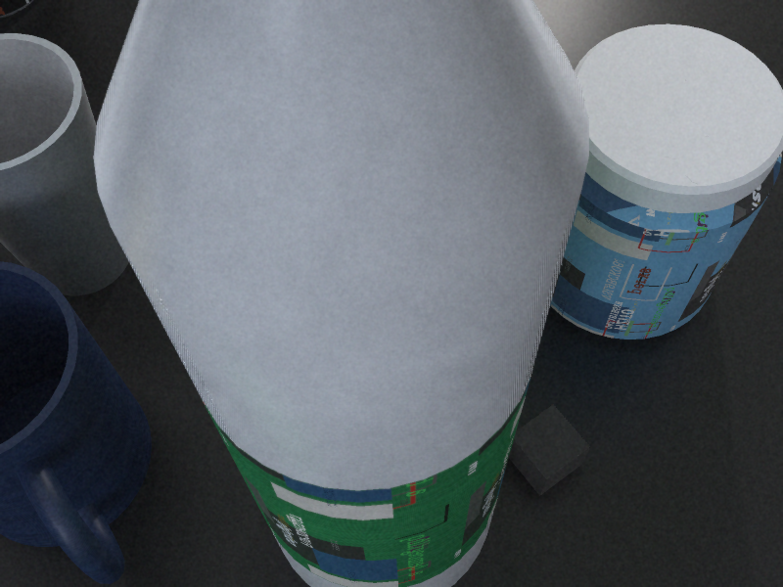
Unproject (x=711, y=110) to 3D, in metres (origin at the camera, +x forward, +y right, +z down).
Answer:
(0.319, 0.110, -0.063)

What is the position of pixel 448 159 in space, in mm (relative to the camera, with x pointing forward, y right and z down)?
(132, 8, -19)

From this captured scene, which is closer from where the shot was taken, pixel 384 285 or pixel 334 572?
pixel 384 285

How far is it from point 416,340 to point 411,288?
0.44 inches

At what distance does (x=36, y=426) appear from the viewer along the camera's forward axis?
0.285 m

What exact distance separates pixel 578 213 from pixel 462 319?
201 millimetres

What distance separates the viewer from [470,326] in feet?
0.497

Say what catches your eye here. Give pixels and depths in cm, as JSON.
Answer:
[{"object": "block", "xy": [547, 449], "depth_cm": 35.4}, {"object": "cup", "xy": [53, 174], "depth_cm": 33.6}]

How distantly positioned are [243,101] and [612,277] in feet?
0.829

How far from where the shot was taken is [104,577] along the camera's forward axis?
0.996 feet

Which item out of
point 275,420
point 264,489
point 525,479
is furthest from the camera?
point 525,479

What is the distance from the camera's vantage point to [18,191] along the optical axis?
333mm

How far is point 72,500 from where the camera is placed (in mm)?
332

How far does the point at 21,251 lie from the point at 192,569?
0.146 metres

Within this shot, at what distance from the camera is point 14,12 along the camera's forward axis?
49.6 centimetres

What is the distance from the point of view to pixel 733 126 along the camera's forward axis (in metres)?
0.316

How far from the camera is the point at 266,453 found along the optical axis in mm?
205

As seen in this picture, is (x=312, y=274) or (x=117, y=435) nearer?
(x=312, y=274)
